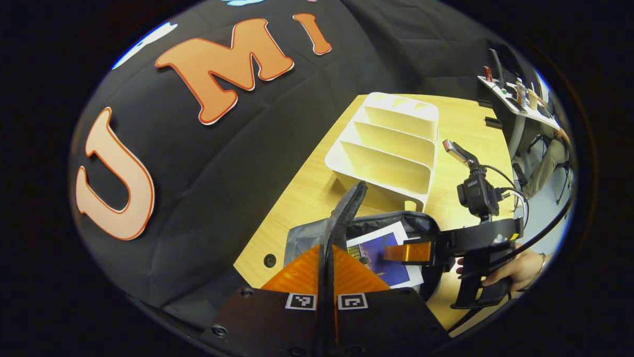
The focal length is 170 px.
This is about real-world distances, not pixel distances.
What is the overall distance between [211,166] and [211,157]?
29 millimetres

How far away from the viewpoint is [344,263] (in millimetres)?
104

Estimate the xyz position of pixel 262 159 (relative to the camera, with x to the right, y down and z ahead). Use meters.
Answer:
(-0.176, -0.071, 0.520)

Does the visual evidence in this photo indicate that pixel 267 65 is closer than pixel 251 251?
Yes

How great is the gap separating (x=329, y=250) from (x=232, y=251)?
0.569 meters

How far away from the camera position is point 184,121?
0.272m

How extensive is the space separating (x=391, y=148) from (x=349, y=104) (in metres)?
0.520

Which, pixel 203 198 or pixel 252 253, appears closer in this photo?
pixel 203 198

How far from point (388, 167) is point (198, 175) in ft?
1.666

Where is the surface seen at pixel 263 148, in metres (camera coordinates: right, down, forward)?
(-0.170, -0.108, 0.508)

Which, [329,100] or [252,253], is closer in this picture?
[252,253]

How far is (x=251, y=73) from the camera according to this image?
0.358 meters

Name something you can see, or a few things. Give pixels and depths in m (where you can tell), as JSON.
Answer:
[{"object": "book", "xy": [378, 251]}, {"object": "wooden bench", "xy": [306, 192], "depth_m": 0.609}, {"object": "cream bookshelf", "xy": [391, 145], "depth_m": 0.467}]

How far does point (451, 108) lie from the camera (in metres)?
0.525

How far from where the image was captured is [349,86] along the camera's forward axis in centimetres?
77.9

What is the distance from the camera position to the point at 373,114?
0.492 m

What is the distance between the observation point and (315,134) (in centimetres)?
69.8

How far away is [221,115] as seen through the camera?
1.145 feet
